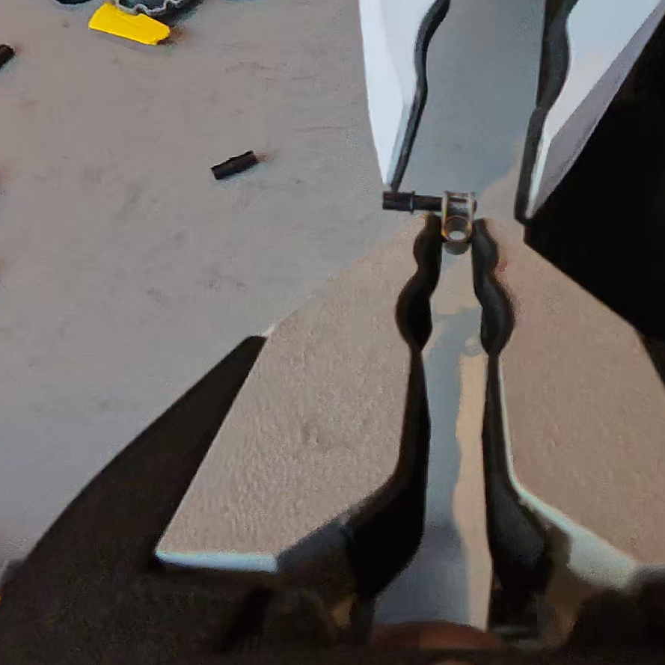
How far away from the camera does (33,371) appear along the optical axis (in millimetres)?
214

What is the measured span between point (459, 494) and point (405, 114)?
0.332 ft

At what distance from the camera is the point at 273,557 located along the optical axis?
0.069m

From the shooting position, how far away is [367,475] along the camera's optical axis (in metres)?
0.076

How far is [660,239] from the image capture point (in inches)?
11.03

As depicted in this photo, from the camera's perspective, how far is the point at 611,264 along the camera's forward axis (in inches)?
11.46

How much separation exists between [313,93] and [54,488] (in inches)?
6.23

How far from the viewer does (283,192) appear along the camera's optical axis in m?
0.219

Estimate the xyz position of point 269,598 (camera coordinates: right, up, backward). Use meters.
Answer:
(-0.005, -0.027, -0.067)

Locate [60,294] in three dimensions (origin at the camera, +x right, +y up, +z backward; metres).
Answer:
(-0.087, 0.015, -0.224)

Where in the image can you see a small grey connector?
(455, 215)

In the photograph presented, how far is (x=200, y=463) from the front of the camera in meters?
0.082

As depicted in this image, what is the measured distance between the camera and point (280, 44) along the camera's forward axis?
9.84 inches
